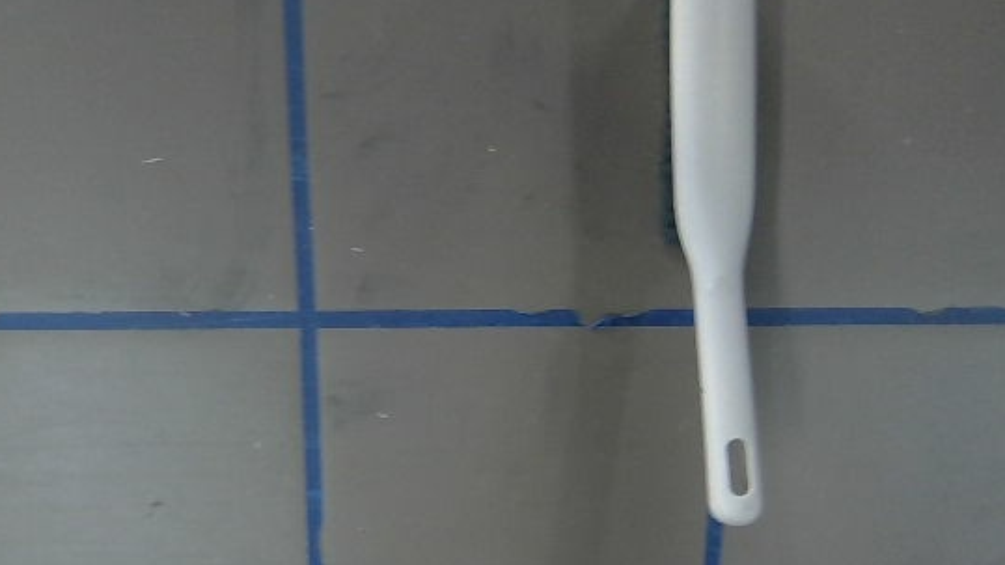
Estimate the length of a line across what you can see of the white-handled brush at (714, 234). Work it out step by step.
Actual size ~ 3.3 cm
Opposite edges: (679, 235), (748, 234)
Apparent size = sqrt((748 - 679)**2 + (235 - 234)**2) = 69 px
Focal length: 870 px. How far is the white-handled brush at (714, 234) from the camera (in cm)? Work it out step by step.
Depth = focal length * actual size / apparent size = 870 * 3.3 / 69 = 41.6 cm
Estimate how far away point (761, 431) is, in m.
0.502
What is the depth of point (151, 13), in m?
0.449
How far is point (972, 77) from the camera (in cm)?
45.9
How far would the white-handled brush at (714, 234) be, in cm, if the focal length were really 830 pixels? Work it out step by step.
Depth = focal length * actual size / apparent size = 830 * 3.3 / 69 = 39.7 cm
